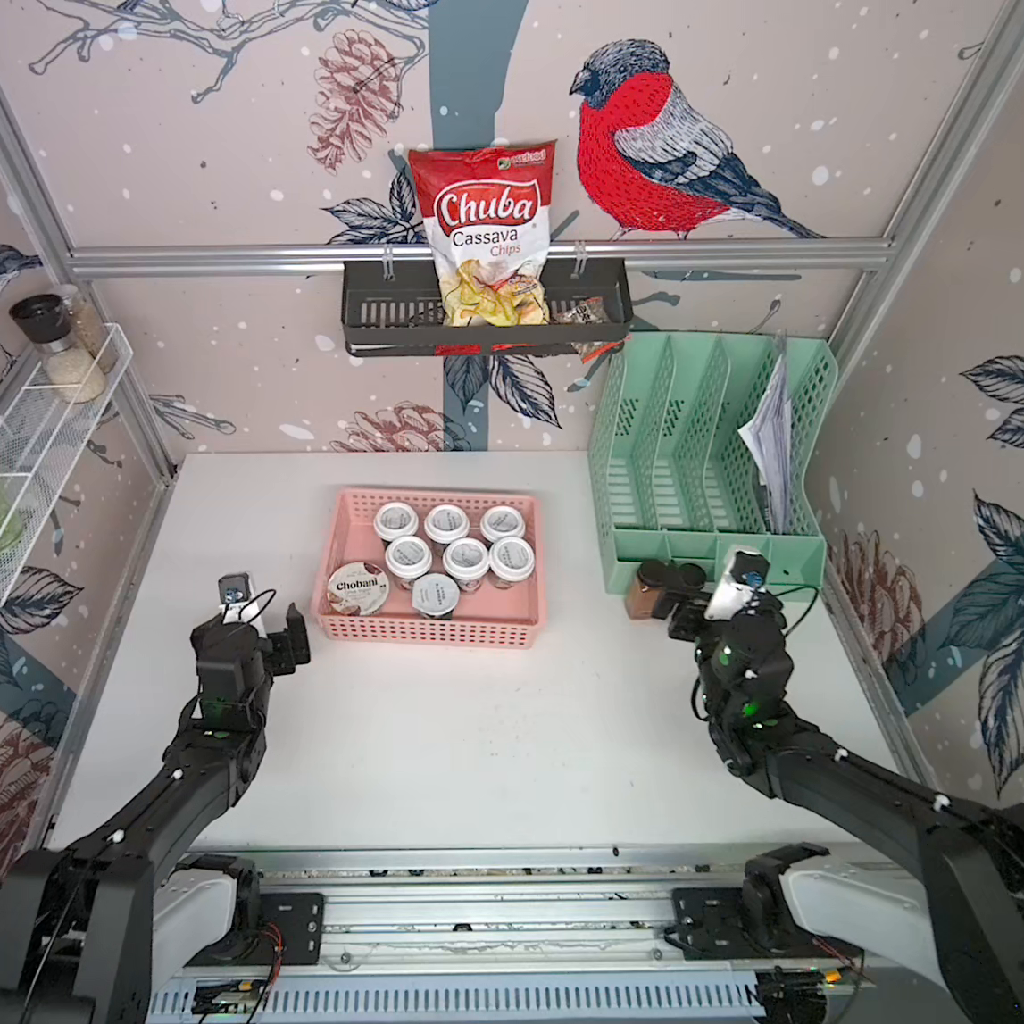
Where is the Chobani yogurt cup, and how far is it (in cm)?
(358, 588), 99.3 cm
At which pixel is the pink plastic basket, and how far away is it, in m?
(406, 566), 0.997 m
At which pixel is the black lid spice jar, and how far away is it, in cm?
(45, 318), 79.6 cm
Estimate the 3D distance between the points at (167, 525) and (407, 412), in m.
0.481
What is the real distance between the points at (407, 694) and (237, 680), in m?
0.328
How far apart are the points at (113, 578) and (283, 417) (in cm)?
41.0
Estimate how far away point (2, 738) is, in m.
0.837
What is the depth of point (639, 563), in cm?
96.7
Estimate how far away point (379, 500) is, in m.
1.093
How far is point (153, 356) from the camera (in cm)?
109.7
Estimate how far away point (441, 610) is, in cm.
95.3
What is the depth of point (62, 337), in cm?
81.0
